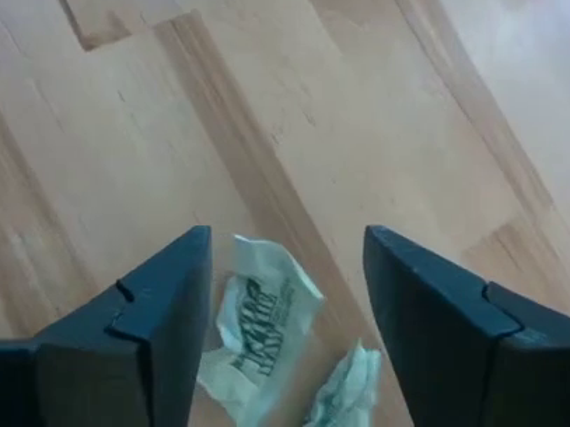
Seen from the gripper's frame, the fingertips reach the pale green packet at (272, 303) by moving 0.5 cm left, 3.5 cm down and 2.8 cm forward.
